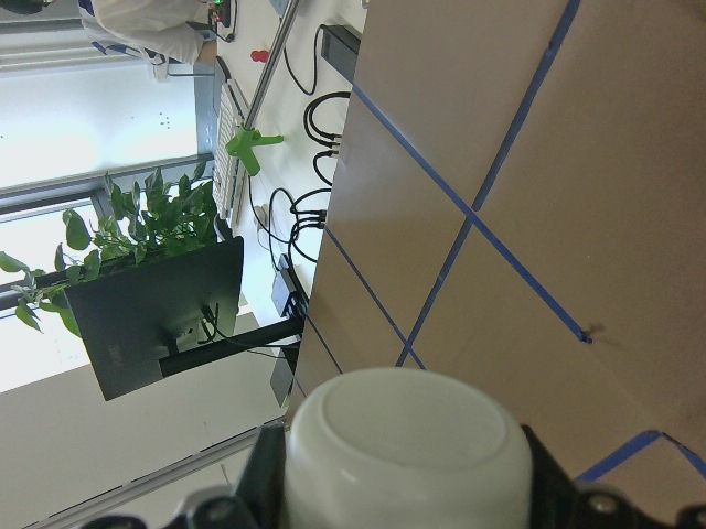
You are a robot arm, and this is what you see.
Tell me the distance from the viewpoint to point (x=621, y=357).
=> 15.9 in
What depth does the camera see point (x=178, y=38) at?
=> 57.2 in
I need to know which is nearer the camera, point (x=608, y=422) or point (x=542, y=438).
=> point (x=608, y=422)
how far away is point (x=111, y=366) from the camera in this shot
=> 42.3 in
So how far is point (x=608, y=422) from point (x=621, y=357)?
=> 2.6 in
Tell me which of point (x=504, y=384) and point (x=238, y=165) sits nearer to the lens.
=> point (x=504, y=384)
what is distance between point (x=111, y=366) and point (x=238, y=165)
=> 21.3 in
